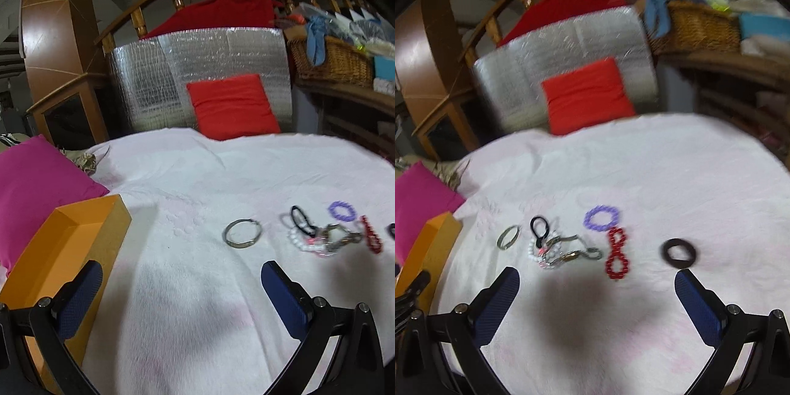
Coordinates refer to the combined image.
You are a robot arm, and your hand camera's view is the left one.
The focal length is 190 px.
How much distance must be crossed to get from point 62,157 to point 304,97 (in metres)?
1.321

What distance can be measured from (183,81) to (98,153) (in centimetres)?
62.9

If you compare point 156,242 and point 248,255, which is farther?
point 156,242

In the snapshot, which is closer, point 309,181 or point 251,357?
point 251,357

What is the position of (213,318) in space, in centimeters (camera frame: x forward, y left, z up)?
(17.9, -2.1, -13.7)

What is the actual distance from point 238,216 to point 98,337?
0.289m

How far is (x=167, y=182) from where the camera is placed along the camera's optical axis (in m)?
0.479

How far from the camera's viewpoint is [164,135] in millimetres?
658

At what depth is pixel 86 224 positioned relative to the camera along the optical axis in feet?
1.212

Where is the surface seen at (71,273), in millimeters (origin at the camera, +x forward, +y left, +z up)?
(251, 217, -132)

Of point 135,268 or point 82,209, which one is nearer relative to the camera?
point 135,268

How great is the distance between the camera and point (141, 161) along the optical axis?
0.593 m

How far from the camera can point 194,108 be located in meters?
0.885

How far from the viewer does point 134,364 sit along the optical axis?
138 mm

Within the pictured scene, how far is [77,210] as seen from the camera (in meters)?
0.352

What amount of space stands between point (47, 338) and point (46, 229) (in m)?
0.393

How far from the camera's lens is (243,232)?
11.39 inches
